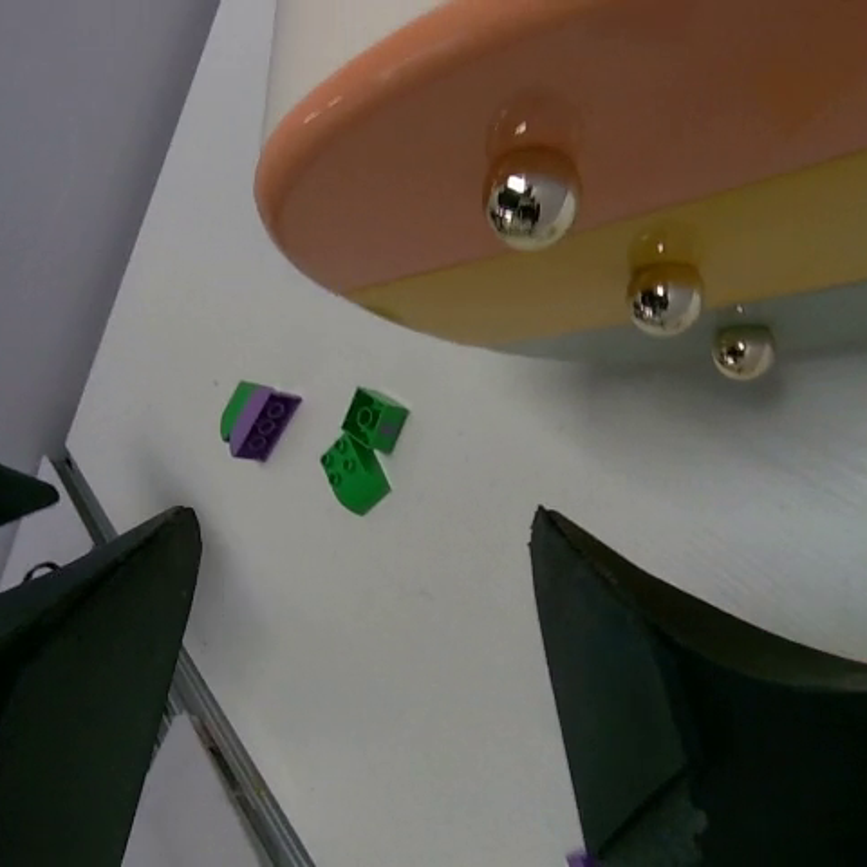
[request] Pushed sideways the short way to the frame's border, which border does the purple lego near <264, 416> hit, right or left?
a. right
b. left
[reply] b
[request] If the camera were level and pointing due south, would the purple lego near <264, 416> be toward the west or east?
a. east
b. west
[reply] a
